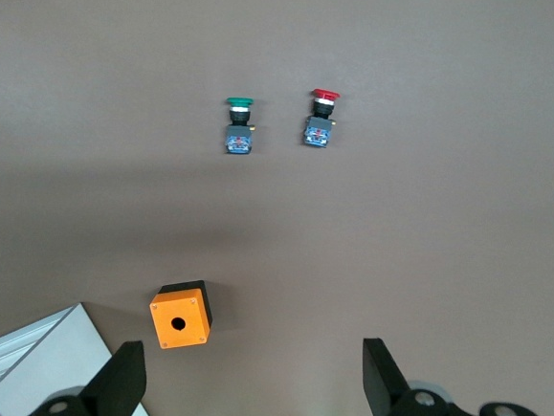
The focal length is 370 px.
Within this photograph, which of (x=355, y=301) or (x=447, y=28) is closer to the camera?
(x=447, y=28)

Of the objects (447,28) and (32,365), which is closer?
(32,365)

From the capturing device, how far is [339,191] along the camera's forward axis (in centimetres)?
57.7

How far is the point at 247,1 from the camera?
0.511 metres

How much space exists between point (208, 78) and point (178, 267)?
30.0cm

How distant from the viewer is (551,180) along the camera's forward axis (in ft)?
1.880

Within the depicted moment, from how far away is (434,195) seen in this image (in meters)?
0.579

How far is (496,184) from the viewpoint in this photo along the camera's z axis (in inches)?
22.61

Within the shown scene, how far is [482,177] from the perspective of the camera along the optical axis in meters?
0.572

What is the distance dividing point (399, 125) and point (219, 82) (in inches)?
10.76

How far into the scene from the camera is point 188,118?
21.67 inches

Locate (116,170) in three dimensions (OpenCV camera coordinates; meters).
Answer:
(-0.248, -0.057, 0.569)

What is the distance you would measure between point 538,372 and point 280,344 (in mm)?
469

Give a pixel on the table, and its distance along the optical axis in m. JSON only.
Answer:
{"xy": [255, 366], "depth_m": 0.655}

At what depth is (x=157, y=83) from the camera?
538 millimetres

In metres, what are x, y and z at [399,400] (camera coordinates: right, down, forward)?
(0.036, 0.057, 0.108)

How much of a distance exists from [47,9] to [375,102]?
1.579ft

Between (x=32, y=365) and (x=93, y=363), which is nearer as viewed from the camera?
(x=32, y=365)
